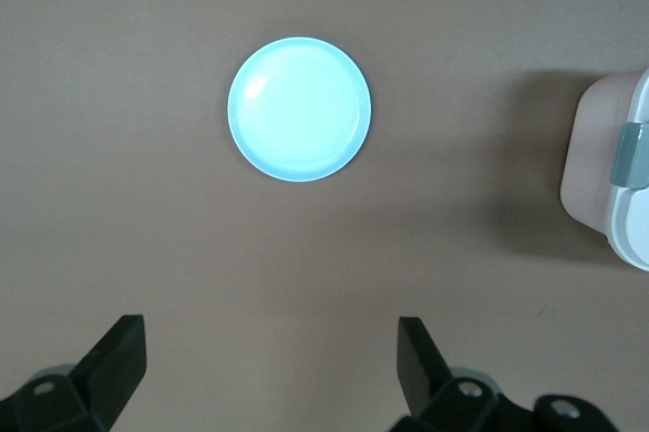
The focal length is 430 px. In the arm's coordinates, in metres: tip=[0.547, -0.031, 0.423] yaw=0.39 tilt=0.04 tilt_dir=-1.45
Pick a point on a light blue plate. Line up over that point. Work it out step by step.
Light blue plate: at (298, 99)
Going straight down, the gripper lands at: (294, 185)
Gap right in the image ≈ 0.009 m
Gap up in the image ≈ 0.115 m
Image right, in the arm's axes = (cos(yaw), sin(yaw)) = (cos(0.39), sin(0.39)) = (0.925, 0.380)
Image up, in the arm's axes = (-sin(yaw), cos(yaw)) = (-0.380, 0.925)
Move = gap right × image right + gap up × image up = 0.009 × (0.925, 0.380) + 0.115 × (-0.380, 0.925) = (-0.035, 0.110) m
Target = tip + move = (0.547, -0.031) + (-0.035, 0.110) = (0.512, 0.079) m
Distance to move = √((-0.035)² + 0.110²) = 0.115 m
Lined up before the move (within 0.02 m)? 0.115 ≥ 0.02, so no
